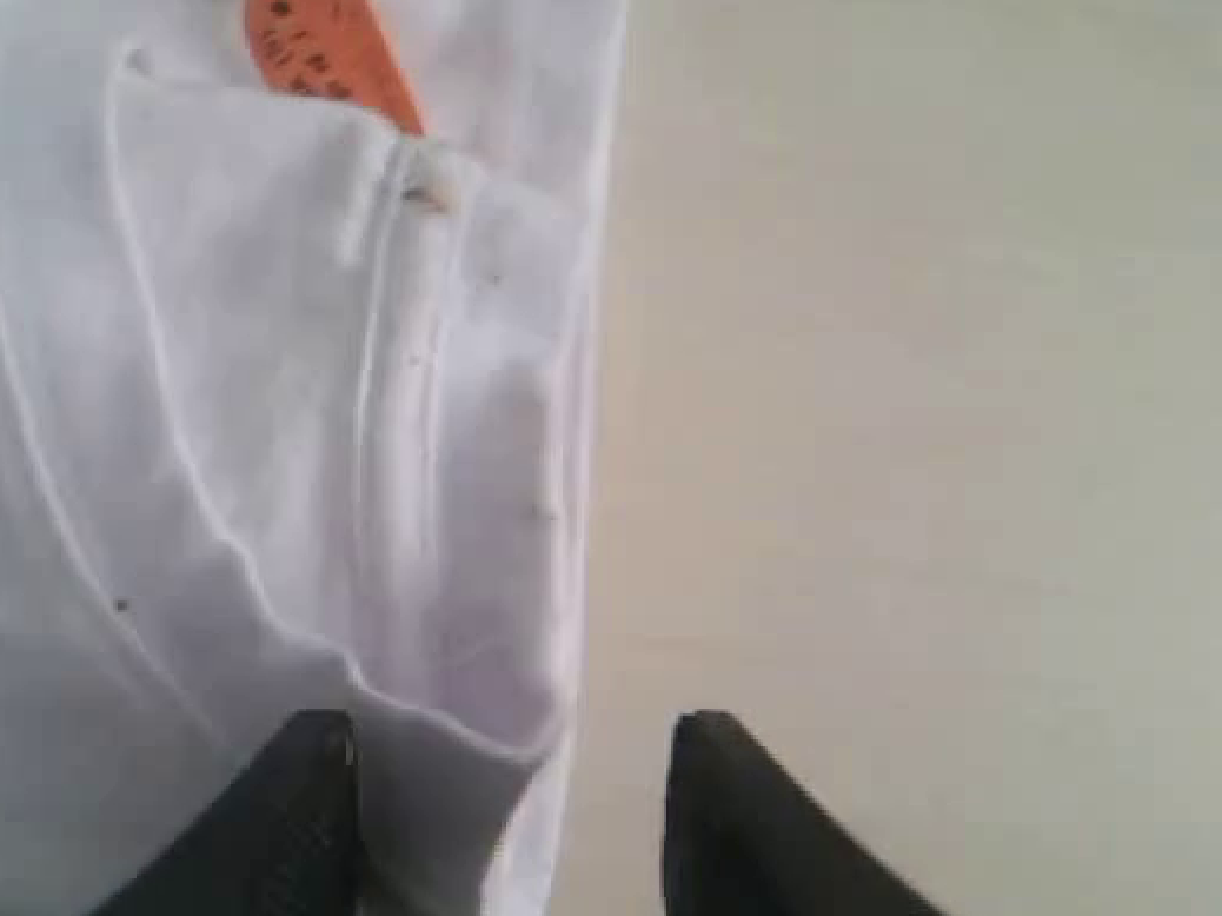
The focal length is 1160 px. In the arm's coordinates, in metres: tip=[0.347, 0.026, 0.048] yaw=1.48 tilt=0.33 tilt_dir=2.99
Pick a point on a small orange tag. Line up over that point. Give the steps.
Small orange tag: pixel (321, 27)
Going straight down, the gripper lands at: (491, 665)
Gap right in the image ≈ -0.026 m
Gap up in the image ≈ 0.094 m
Image right, in the arm's axes = (cos(yaw), sin(yaw)) = (cos(1.48), sin(1.48)) = (0.091, 0.996)
Image up, in the arm's axes = (-sin(yaw), cos(yaw)) = (-0.996, 0.091)
Move = gap right × image right + gap up × image up = -0.026 × (0.091, 0.996) + 0.094 × (-0.996, 0.091) = (-0.096, -0.017) m
New position = tip + move = (0.347, 0.026) + (-0.096, -0.017) = (0.251, 0.009) m
Length of the move = √((-0.096)² + (-0.017)²) = 0.097 m
Already lined up (within 0.02 m)? 0.097 ≥ 0.02, so no
